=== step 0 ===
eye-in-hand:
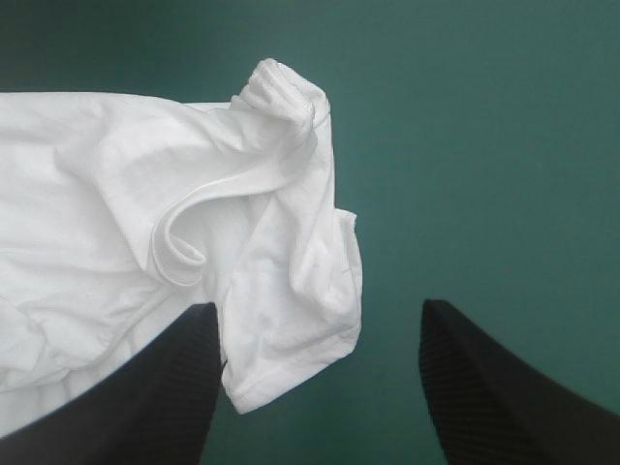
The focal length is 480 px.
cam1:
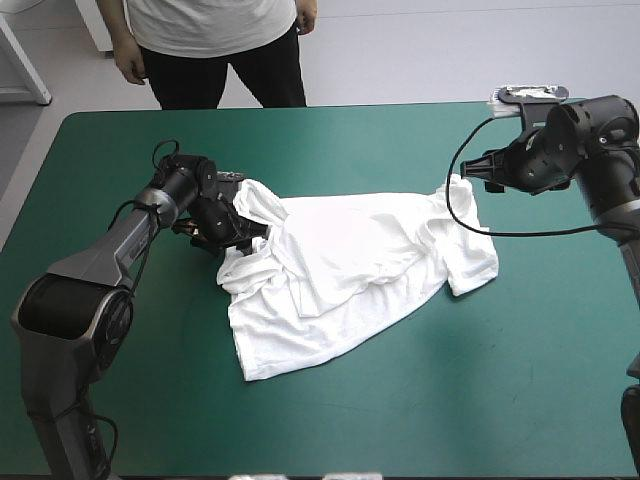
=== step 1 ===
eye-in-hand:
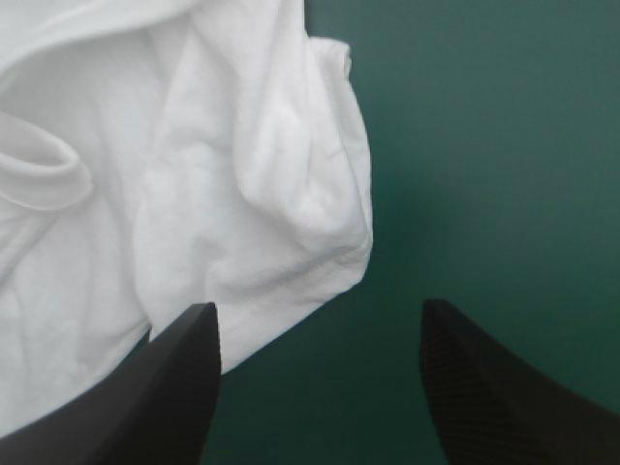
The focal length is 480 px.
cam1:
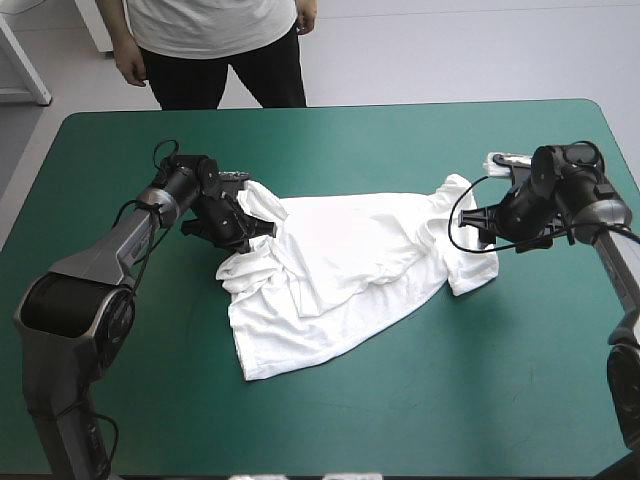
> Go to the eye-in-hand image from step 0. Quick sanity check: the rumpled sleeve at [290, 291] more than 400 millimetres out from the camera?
no
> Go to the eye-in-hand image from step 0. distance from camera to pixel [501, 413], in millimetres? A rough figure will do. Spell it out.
seventy-four millimetres
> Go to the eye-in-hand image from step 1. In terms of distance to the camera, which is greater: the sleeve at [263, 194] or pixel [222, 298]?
pixel [222, 298]
